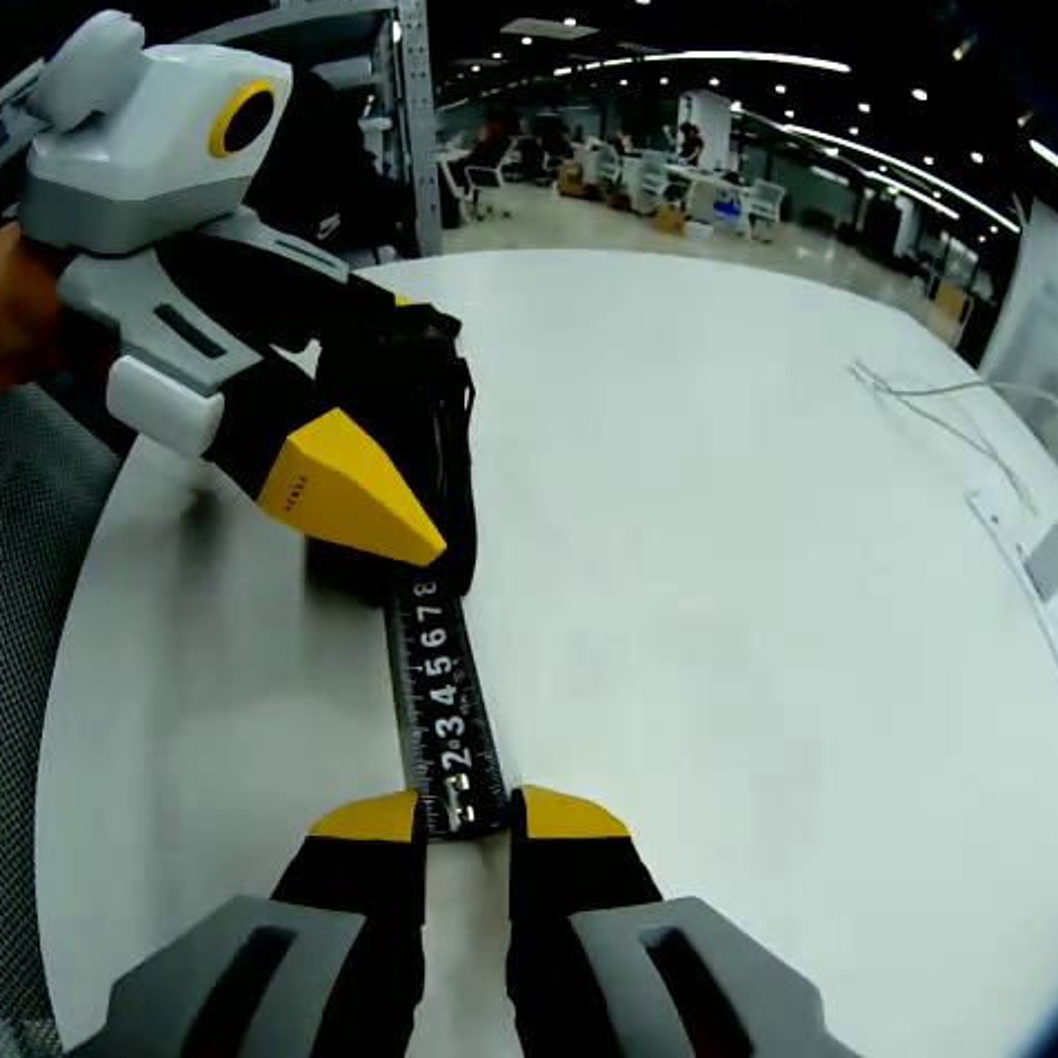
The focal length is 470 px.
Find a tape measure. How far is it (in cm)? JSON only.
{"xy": [447, 741], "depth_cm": 11.6}
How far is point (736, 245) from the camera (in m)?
2.766
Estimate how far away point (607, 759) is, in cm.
12.7
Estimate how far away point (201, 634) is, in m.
0.165
